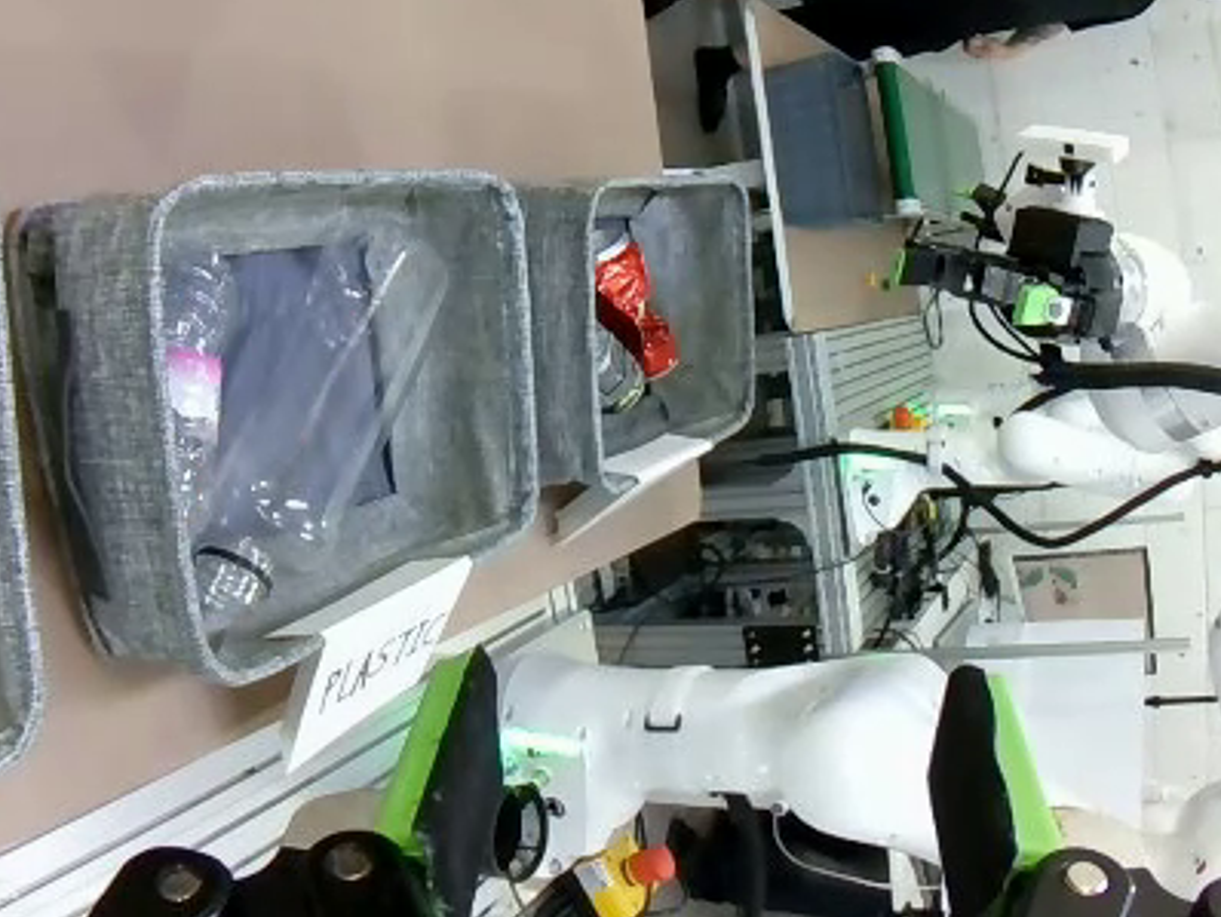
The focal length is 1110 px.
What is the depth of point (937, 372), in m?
2.475
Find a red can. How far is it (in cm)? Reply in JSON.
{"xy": [639, 305], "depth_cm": 90.1}
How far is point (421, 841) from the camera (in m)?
0.110
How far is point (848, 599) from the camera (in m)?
1.893
